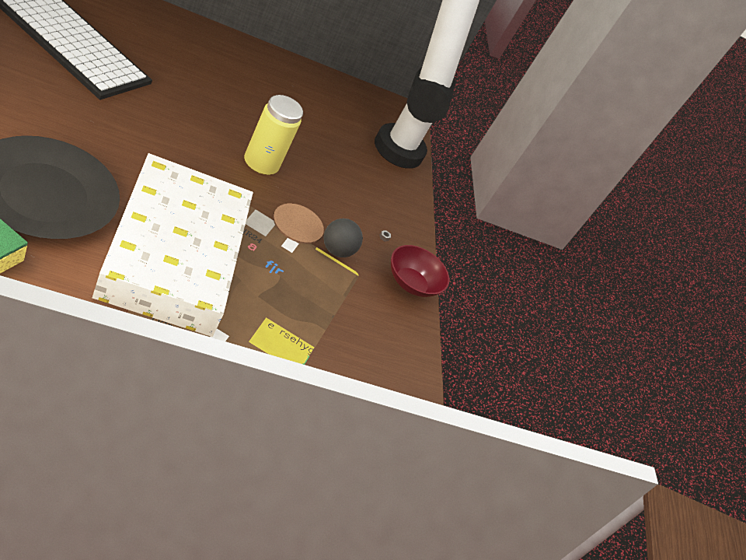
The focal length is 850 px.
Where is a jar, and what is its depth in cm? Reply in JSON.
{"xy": [273, 134], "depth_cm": 158.0}
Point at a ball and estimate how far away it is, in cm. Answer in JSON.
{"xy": [343, 237], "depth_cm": 153.5}
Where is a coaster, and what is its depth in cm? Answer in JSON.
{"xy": [298, 223], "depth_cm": 159.5}
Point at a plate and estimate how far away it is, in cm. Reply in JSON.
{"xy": [54, 188], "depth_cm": 139.8}
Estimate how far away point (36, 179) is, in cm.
139.5
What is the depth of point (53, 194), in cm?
138.8
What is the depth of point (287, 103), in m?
1.584
